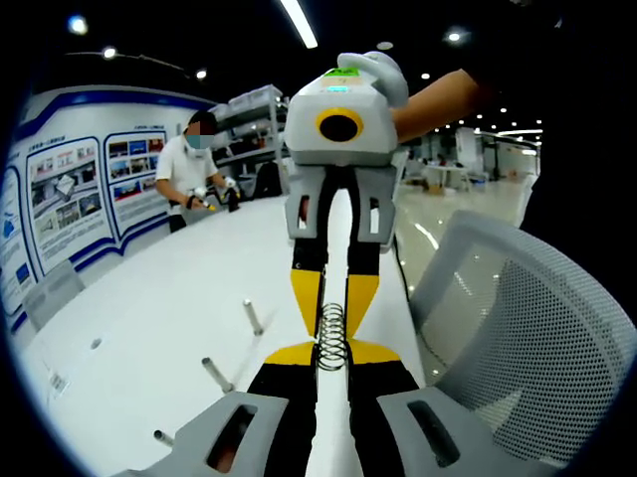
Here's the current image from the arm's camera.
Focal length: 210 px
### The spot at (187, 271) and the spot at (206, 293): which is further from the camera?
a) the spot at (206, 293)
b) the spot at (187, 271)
b)

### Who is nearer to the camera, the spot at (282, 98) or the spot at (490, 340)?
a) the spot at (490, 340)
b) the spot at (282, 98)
a)

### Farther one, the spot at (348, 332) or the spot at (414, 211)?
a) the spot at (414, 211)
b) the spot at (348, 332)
a)

